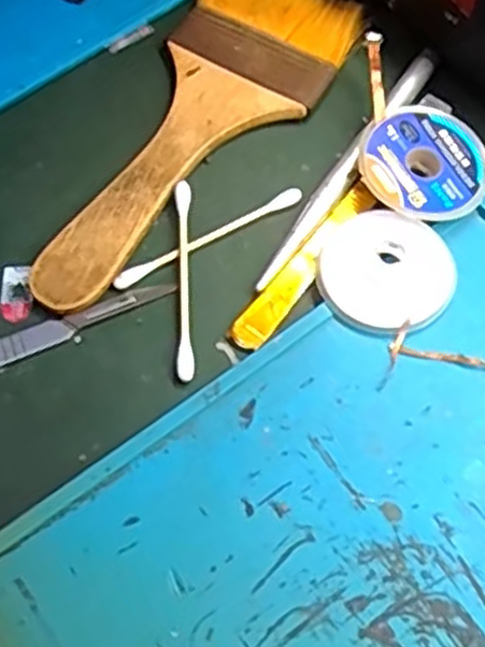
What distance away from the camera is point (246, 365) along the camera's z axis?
0.25 metres

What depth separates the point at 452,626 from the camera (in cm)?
21.8

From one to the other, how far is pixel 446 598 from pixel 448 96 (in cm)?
17.9

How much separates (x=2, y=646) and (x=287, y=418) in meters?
0.10

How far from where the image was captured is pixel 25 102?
0.985ft

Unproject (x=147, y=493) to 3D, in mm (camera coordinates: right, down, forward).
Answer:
(-27, 49, 236)

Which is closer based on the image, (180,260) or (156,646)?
(156,646)

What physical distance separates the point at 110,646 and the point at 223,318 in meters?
0.10

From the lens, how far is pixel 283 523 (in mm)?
230

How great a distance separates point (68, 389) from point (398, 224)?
0.12m

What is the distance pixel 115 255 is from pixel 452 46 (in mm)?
143

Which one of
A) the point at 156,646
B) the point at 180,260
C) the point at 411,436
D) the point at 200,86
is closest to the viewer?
the point at 156,646

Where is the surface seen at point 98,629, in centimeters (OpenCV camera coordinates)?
(-3.8, 8.2, 22.0)

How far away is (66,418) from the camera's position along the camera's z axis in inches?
9.84

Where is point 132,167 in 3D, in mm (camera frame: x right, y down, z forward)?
(-38, -55, 279)

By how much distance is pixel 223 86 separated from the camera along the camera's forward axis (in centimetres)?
29.6

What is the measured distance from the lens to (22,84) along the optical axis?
0.990 ft

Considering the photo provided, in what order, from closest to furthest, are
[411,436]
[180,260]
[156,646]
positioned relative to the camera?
[156,646] < [411,436] < [180,260]

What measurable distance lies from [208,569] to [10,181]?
15.1 cm

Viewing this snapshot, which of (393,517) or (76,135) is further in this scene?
(76,135)

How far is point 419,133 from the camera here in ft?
0.90

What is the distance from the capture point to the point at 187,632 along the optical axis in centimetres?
21.9

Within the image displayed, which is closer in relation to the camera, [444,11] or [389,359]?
[389,359]
